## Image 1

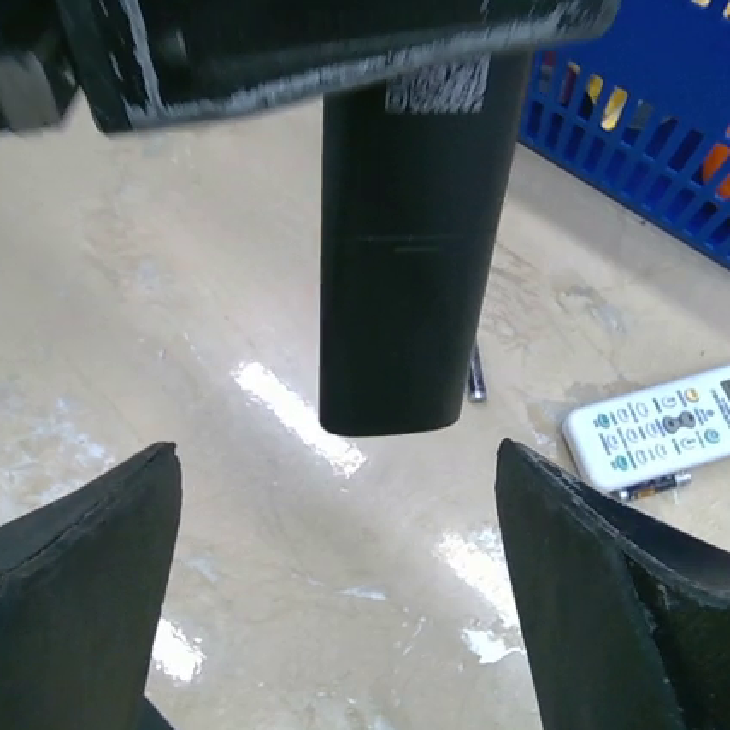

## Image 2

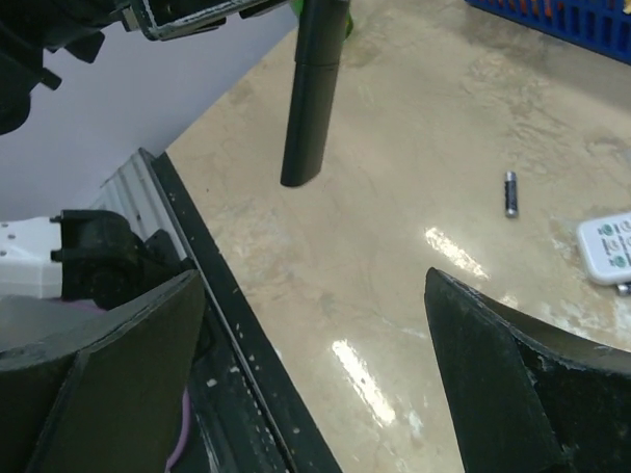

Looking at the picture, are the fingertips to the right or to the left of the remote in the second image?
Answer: Left.
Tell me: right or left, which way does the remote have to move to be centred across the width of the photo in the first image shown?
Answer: Left.
